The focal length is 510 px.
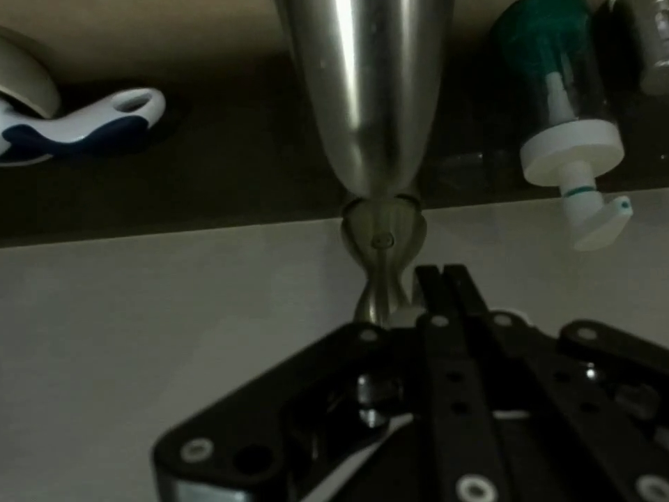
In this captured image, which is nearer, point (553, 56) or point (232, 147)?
point (553, 56)

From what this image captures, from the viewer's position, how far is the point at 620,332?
0.390 feet

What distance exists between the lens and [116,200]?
1.379ft

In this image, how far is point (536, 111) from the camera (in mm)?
324

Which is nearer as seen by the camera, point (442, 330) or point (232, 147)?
point (442, 330)

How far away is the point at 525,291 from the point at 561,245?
1.79 inches

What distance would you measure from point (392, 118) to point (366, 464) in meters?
0.080

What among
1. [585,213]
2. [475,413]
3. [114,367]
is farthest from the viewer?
[114,367]

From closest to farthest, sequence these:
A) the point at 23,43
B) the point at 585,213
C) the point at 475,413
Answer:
the point at 475,413 → the point at 585,213 → the point at 23,43

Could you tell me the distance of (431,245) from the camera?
15.55 inches

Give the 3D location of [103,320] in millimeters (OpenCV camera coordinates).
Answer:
(-182, 55, 411)

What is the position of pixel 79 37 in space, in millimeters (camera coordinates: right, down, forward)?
(-172, -144, 353)

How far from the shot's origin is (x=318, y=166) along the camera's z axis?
40.8 centimetres

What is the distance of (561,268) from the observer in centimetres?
38.0

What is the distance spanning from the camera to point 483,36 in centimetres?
37.0

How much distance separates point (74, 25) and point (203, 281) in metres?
0.196

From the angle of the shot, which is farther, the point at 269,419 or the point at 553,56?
the point at 553,56

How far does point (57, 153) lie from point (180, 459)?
0.344 m

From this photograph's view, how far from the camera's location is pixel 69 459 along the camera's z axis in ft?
1.292

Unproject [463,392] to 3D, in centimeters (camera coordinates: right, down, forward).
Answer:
(2.4, 2.6, 9.3)

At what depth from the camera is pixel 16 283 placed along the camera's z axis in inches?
16.72

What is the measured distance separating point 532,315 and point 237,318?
0.734ft

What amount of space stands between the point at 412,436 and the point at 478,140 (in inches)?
13.39
